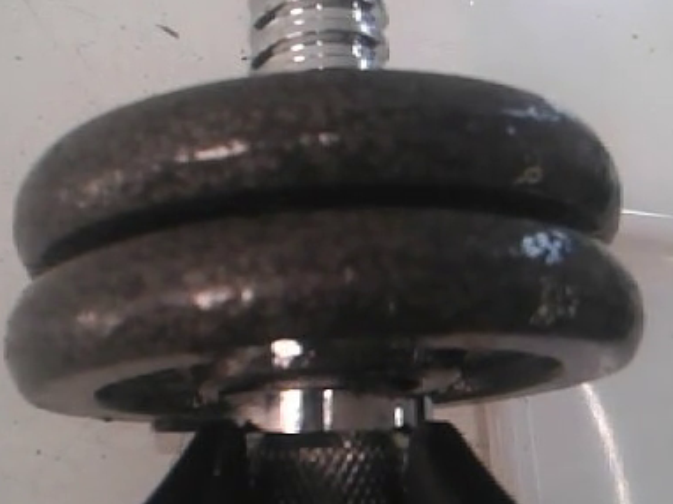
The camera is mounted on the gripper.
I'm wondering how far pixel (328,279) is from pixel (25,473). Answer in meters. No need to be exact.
0.09

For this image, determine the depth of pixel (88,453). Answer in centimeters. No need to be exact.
15

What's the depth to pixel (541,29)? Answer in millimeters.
244

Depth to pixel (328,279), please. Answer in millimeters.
72

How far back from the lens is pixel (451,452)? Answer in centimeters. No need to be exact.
10

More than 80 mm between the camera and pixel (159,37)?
Yep.

